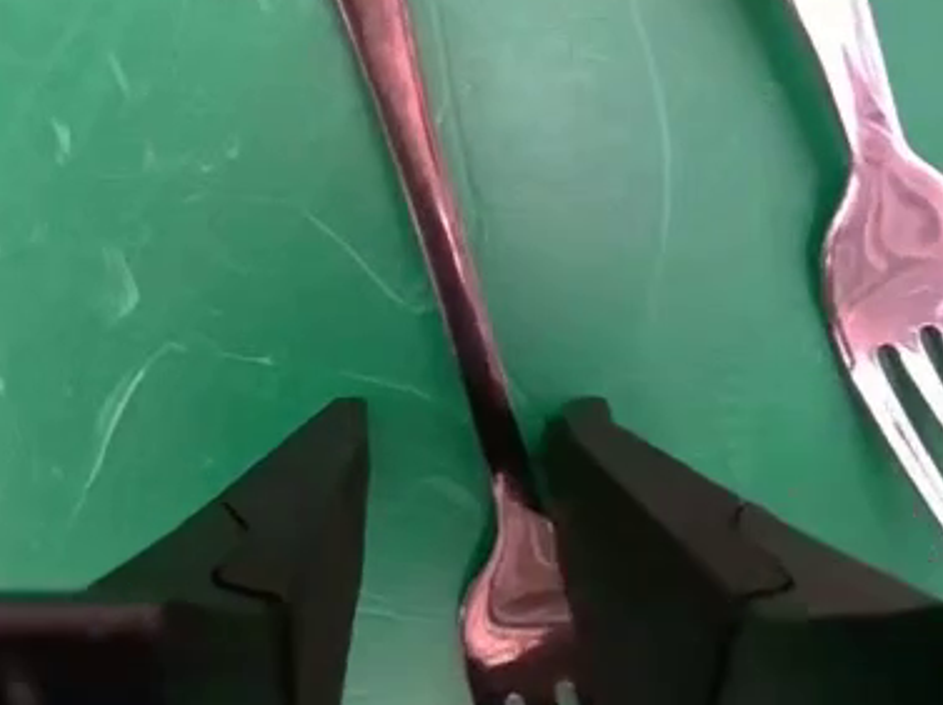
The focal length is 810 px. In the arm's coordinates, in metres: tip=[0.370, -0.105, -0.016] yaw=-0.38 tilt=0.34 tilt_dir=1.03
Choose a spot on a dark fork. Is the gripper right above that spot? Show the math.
Dark fork: at (428, 218)
Where the gripper would land: (457, 433)
Gap right in the image ≈ -0.006 m
Gap up in the image ≈ 0.028 m
Image right, in the arm's axes = (cos(yaw), sin(yaw)) = (cos(-0.38), sin(-0.38)) = (0.929, -0.371)
Image up, in the arm's axes = (-sin(yaw), cos(yaw)) = (0.371, 0.929)
Move = gap right · image right + gap up · image up = -0.006 · (0.929, -0.371) + 0.028 · (0.371, 0.929) = (0.005, 0.028) m
Goal = tip + move = (0.370, -0.105) + (0.005, 0.028) = (0.375, -0.077) m
Distance to move = √(0.005² + 0.028²) = 0.028 m
Lined up (within 0.02 m)? 0.028 ≥ 0.02, so no
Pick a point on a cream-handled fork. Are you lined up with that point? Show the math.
Cream-handled fork: at (869, 168)
Where the gripper would land: (457, 433)
Gap right in the image ≈ 0.045 m
Gap up in the image ≈ 0.034 m
Image right, in the arm's axes = (cos(yaw), sin(yaw)) = (cos(-0.38), sin(-0.38)) = (0.929, -0.371)
Image up, in the arm's axes = (-sin(yaw), cos(yaw)) = (0.371, 0.929)
Move = gap right · image right + gap up · image up = 0.045 · (0.929, -0.371) + 0.034 · (0.371, 0.929) = (0.054, 0.015) m
Goal = tip + move = (0.370, -0.105) + (0.054, 0.015) = (0.424, -0.090) m
Distance to move = √(0.054² + 0.015²) = 0.056 m
Lined up (within 0.02 m)? 0.056 ≥ 0.02, so no
